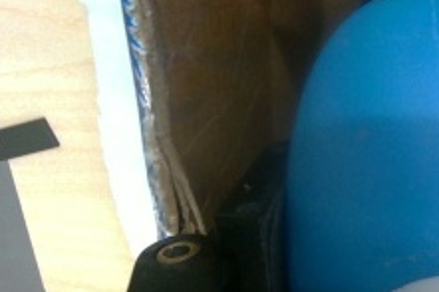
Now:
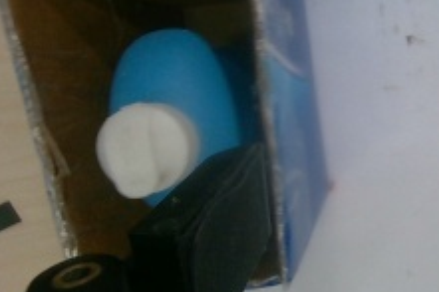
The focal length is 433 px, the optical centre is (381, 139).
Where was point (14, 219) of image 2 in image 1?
[51, 142]
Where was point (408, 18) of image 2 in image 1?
out of view
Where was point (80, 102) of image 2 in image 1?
[219, 76]
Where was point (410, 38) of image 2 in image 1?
out of view
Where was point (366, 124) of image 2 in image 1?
out of view
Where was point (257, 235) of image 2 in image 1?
on the gripper
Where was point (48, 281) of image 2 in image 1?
on the gripper
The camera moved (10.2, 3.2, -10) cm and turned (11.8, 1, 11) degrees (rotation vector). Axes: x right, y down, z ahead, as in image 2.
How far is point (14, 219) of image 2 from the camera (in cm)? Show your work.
Match in image 1: (51, 142)
Lens distortion: too large to triangulate
Depth ≈ 37.0 cm
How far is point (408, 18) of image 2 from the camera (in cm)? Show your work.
Match in image 1: out of view, so can't triangulate
Depth ≈ 34.1 cm
